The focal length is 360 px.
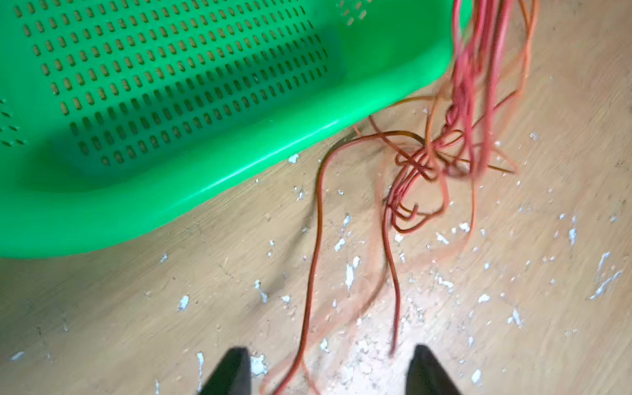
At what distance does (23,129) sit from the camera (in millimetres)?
185

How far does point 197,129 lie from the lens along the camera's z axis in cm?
22.1

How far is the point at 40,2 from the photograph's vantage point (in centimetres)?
20.5

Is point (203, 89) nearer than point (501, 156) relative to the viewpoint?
Yes

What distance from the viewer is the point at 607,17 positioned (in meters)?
0.411

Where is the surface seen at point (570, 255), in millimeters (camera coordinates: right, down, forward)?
(222, 46, 318)

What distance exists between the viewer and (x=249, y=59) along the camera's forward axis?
239 millimetres

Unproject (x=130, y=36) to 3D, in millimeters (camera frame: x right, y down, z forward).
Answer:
(-112, -91, 216)

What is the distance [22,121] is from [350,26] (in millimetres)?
203

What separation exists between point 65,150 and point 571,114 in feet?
1.389

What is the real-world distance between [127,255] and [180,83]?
0.322 ft

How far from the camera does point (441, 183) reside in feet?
0.920

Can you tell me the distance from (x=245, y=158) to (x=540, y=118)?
319 mm

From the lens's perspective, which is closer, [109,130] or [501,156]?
[109,130]

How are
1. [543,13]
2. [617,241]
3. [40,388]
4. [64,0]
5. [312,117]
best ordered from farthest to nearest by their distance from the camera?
1. [543,13]
2. [617,241]
3. [64,0]
4. [40,388]
5. [312,117]

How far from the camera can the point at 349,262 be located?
0.248m

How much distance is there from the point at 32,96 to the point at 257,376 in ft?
0.615

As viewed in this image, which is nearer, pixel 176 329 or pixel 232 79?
pixel 176 329

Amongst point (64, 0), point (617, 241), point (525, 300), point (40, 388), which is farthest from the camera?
point (617, 241)

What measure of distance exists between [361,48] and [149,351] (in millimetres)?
215

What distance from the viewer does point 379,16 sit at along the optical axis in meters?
0.229

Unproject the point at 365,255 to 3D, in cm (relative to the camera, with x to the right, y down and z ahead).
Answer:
(3.4, 3.6, 25.2)

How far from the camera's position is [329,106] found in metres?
0.149
